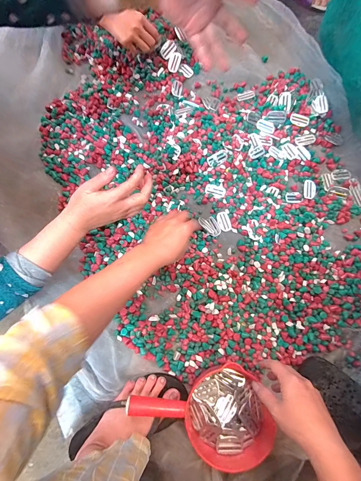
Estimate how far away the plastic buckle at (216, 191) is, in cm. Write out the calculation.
Endpoints: (204, 190), (225, 190)
Physical span ≈ 5.0 cm
Span in pixels = 225 - 204 = 21 px
Focal length ≈ 250 px
Distance from the camera = focal length · physical span / span in pixels = 250 · 5.0 / 21 = 59.5 cm
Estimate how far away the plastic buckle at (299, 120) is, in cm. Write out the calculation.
Endpoints: (289, 117), (309, 123)
Physical span ≈ 4.9 cm
Span in pixels = √((309 - 289)² + (123 - 117)²) = 21 px
Distance from the camera = focal length · physical span / span in pixels = 250 · 4.9 / 21 = 58.3 cm
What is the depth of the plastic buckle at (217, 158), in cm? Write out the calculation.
Endpoints: (207, 163), (228, 151)
Physical span ≈ 5.5 cm
Span in pixels = √((228 - 207)² + (163 - 151)²) = 24 px
Distance from the camera = focal length · physical span / span in pixels = 250 · 5.5 / 24 = 57.3 cm
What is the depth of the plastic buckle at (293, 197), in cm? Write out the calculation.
Endpoints: (285, 198), (302, 197)
Physical span ≈ 4.0 cm
Span in pixels = √((302 - 285)² + (198 - 197)²) = 17 px
Distance from the camera = focal length · physical span / span in pixels = 250 · 4.0 / 17 = 58.8 cm
